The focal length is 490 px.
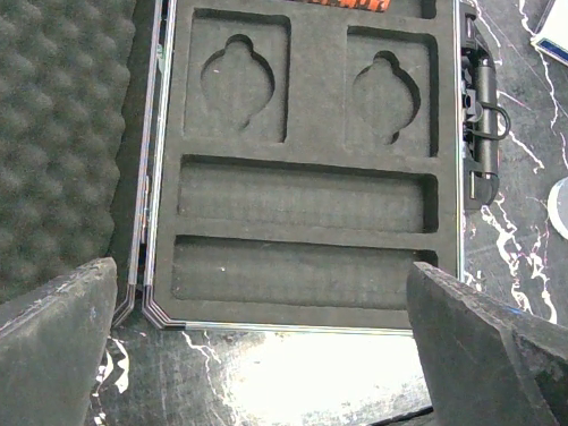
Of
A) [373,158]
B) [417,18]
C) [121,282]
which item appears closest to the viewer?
[121,282]

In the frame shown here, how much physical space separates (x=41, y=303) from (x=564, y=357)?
3.90 inches

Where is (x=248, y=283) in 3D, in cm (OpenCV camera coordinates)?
(-2.4, 4.7, 32.7)

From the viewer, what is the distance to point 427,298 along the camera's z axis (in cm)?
13.0

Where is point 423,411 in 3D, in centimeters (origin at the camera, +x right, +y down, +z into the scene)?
(10.4, 14.9, 36.8)

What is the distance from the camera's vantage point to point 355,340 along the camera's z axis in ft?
1.202

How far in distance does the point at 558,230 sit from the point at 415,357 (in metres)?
0.162

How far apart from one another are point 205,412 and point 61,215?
6.65 inches

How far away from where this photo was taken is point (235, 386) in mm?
346

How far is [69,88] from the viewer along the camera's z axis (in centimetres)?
28.3

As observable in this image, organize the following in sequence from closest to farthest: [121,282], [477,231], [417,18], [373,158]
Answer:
1. [121,282]
2. [373,158]
3. [417,18]
4. [477,231]

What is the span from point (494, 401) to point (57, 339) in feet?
0.298

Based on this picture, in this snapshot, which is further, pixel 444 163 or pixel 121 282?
pixel 444 163

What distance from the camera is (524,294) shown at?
39.6cm

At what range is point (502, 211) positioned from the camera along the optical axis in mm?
404

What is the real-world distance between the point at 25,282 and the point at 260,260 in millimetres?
143

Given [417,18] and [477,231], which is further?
[477,231]

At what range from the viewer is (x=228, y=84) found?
345 mm

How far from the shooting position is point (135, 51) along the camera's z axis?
31.6cm

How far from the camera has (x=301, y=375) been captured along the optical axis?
0.355 meters

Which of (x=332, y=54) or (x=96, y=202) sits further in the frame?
(x=332, y=54)

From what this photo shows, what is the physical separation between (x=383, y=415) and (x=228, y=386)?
0.384 feet

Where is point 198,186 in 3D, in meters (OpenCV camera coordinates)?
(-0.058, -0.018, 0.330)
